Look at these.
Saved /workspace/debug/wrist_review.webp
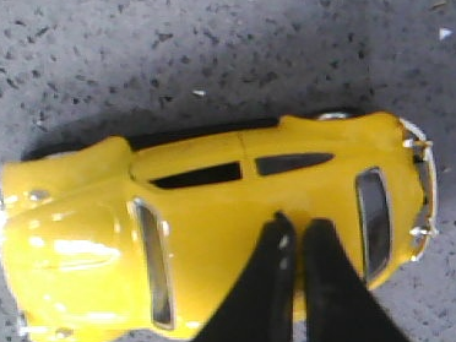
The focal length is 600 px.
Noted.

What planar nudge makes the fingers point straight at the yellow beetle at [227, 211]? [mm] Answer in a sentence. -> To center the yellow beetle at [227, 211] on the tool axis, the gripper moves 14 millimetres left and 5 millimetres up.
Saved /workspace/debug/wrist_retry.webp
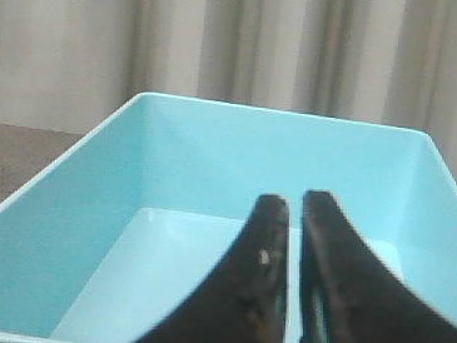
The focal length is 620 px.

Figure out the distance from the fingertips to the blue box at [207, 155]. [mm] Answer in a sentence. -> The Euclidean distance from the gripper fingertips to the blue box at [207, 155] is 396 millimetres.
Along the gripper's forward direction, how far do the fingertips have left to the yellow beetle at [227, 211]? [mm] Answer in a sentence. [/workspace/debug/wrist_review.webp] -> The approach-axis offset between the TCP and the yellow beetle at [227, 211] is 10 millimetres.
